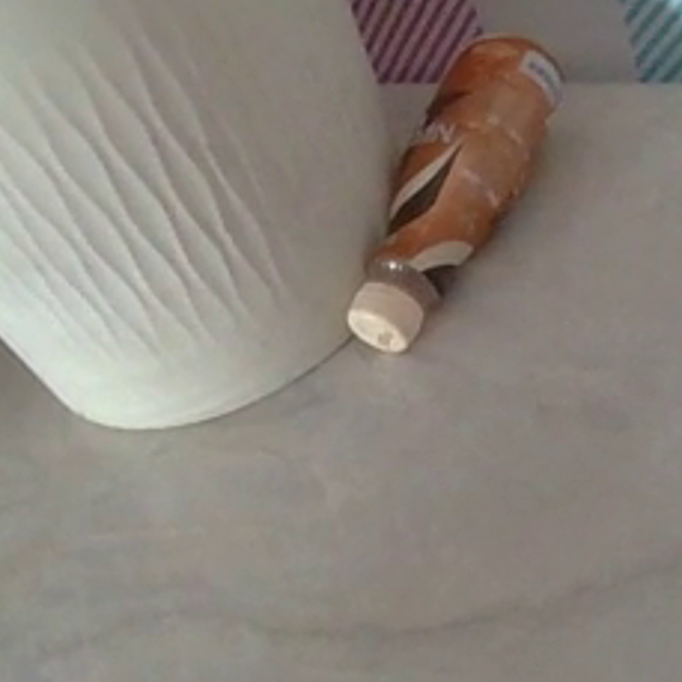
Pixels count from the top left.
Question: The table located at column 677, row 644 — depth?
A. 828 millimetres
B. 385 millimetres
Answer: B

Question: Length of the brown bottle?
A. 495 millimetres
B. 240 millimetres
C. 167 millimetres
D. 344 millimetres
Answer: C

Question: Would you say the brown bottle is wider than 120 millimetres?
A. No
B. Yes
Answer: A

